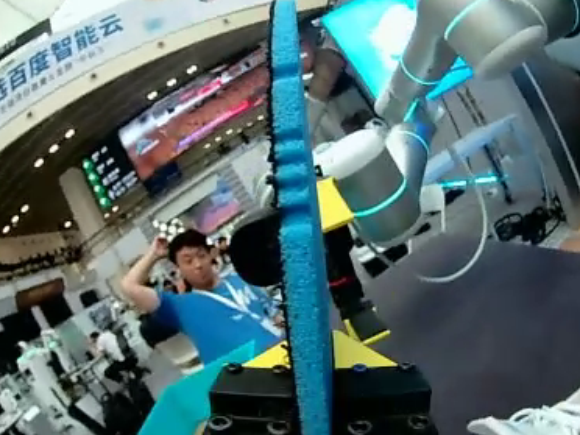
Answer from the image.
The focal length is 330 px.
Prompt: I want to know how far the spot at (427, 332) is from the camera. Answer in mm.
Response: 592 mm

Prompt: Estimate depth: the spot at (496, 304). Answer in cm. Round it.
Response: 51 cm

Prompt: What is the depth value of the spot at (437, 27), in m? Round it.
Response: 0.38 m

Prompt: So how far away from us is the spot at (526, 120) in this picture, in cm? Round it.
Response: 156 cm

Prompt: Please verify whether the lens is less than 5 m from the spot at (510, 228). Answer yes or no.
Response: Yes

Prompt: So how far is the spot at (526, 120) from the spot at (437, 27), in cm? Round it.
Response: 171 cm

